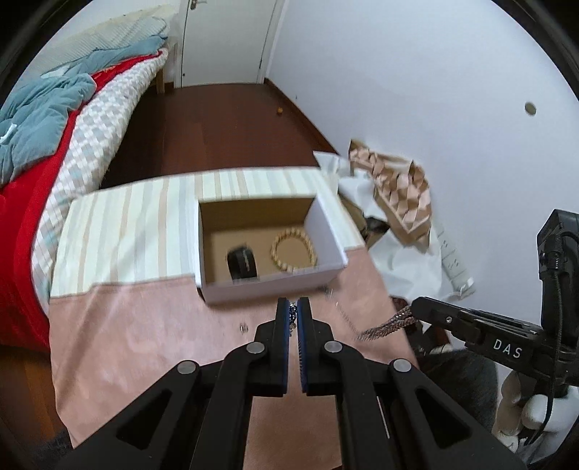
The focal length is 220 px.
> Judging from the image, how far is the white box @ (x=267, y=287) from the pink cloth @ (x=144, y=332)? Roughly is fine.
18 cm
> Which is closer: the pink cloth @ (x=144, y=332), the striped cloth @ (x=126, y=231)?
the pink cloth
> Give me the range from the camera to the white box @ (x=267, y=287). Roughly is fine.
27 cm
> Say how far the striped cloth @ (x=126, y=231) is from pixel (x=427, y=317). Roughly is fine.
41 cm
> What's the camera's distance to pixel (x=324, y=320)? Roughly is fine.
30 cm
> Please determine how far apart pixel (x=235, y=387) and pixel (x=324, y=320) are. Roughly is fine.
26 cm
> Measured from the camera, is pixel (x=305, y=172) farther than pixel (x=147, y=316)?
yes
